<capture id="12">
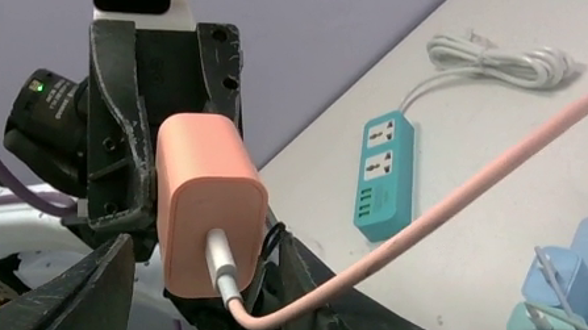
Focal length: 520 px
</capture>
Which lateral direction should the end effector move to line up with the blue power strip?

right

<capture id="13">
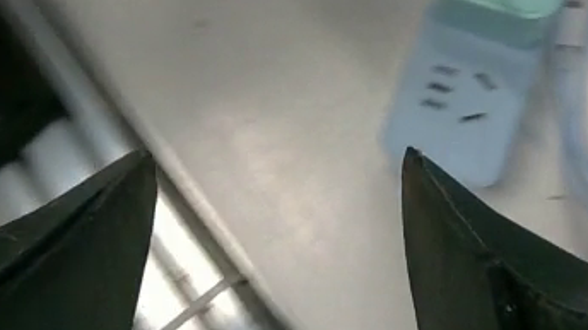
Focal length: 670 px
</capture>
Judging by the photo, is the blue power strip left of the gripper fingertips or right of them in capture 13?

right

